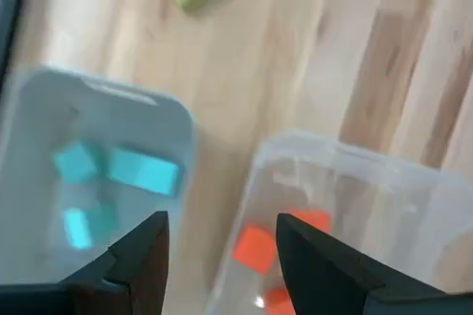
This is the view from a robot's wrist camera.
Does the cube seen at column 78, row 161 lie to the right of the gripper in the frame? Return JSON.
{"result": false}
Compared with the gripper, is the small cyan-blue block seen at column 90, row 224 farther left? Return JSON.
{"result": true}
Should the cube seen at column 78, row 161 go down or up in the frame in order to reach the small cyan-blue block seen at column 90, row 224? Return JSON.
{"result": "down"}
Suppose the gripper extends 20 centimeters forward. Do the fingertips end up beyond the point level with the small cyan-blue block seen at column 90, row 224? Return JSON.
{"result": true}
